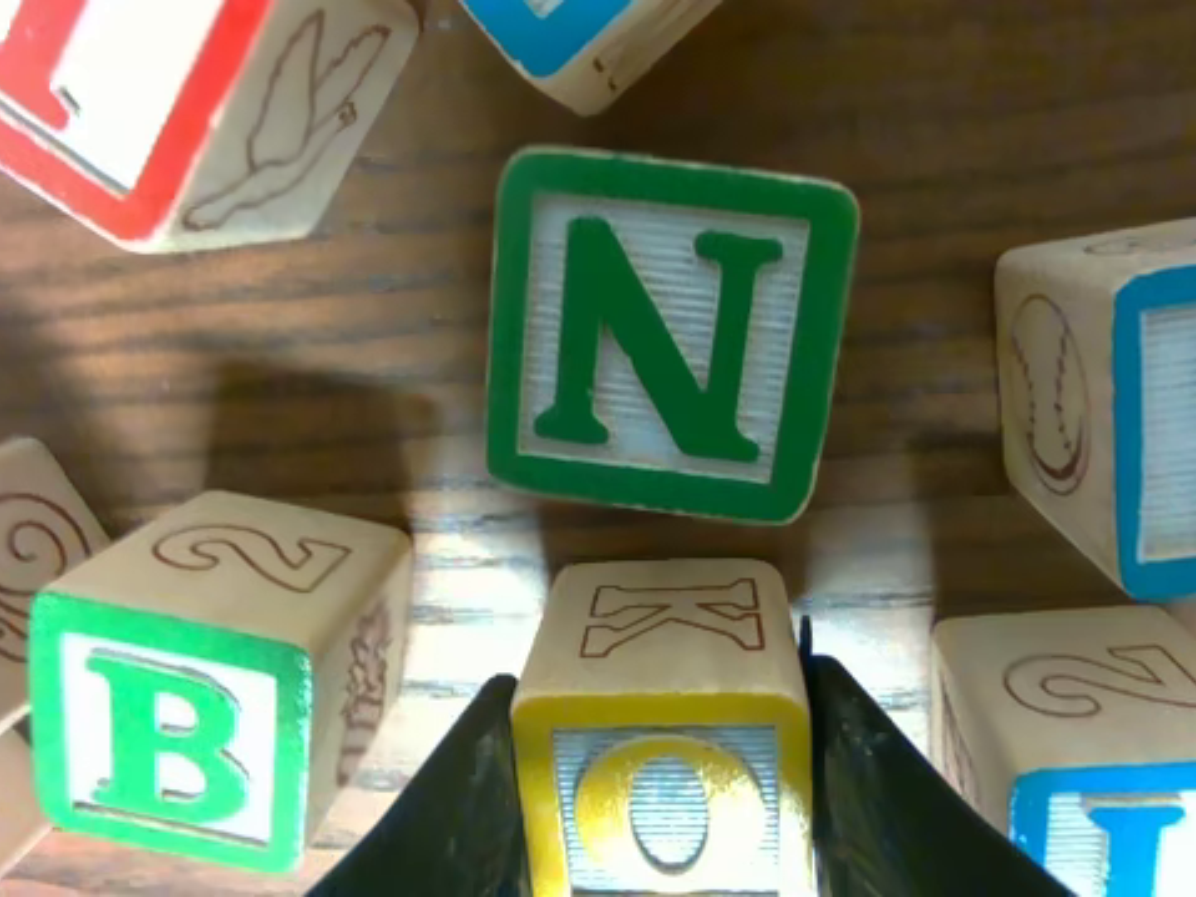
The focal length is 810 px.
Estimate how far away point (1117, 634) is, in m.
0.098
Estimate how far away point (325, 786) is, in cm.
9.0
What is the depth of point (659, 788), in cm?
8.2
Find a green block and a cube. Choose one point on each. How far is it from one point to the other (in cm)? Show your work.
Green block: pixel (168, 696), depth: about 8.2 cm
Cube: pixel (218, 636), depth: about 8.1 cm
Gap in the image plane: about 0.9 cm
Depth gap = 8.2 - 8.1 = 0.1 cm
Straight-line distance = sqrt(gap in the image plane^2 + depth gap^2) = sqrt(0.9^2 + 0.1^2) = 0.9 cm
